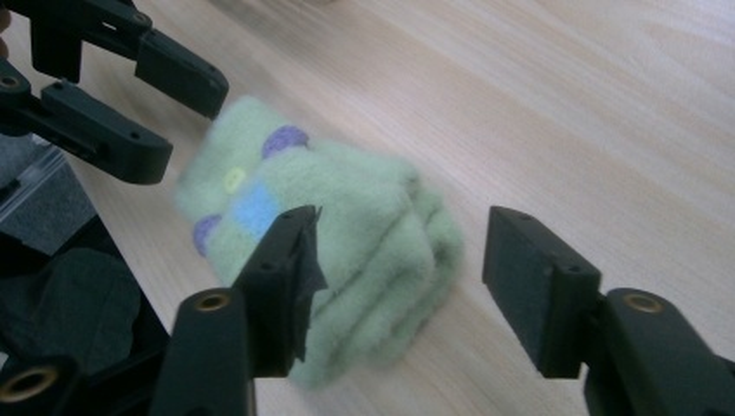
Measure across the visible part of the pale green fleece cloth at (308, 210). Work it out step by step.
Real size ≈ 12.1 cm
Opposite edges: (231, 105), (407, 344)
Size in the image = √((407 - 231)² + (344 - 105)²) = 297 px
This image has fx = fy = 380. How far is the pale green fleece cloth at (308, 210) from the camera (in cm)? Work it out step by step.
Distance = focal length · real size / size in the image = 380 · 12.1 / 297 = 15.5 cm
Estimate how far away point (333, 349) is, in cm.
12.9
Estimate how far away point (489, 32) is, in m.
0.185
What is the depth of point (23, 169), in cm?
116.2
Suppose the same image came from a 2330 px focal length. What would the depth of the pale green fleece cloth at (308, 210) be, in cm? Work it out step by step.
Distance = focal length · real size / size in the image = 2330 · 12.1 / 297 = 94.9 cm
